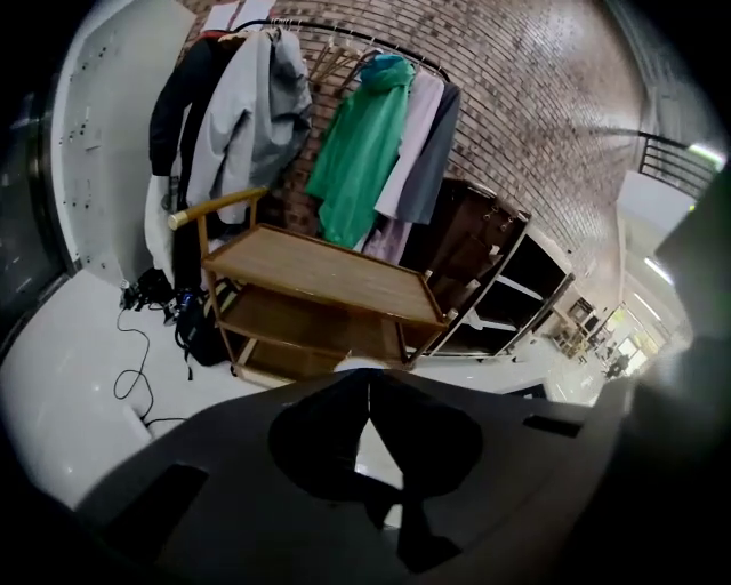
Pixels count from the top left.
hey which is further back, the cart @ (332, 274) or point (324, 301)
The cart @ (332, 274).
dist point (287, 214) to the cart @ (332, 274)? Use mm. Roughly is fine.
~699 mm.
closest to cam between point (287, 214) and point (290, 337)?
Point (290, 337).
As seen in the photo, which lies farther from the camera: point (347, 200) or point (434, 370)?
Point (434, 370).
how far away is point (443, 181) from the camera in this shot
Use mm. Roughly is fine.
~633 mm.
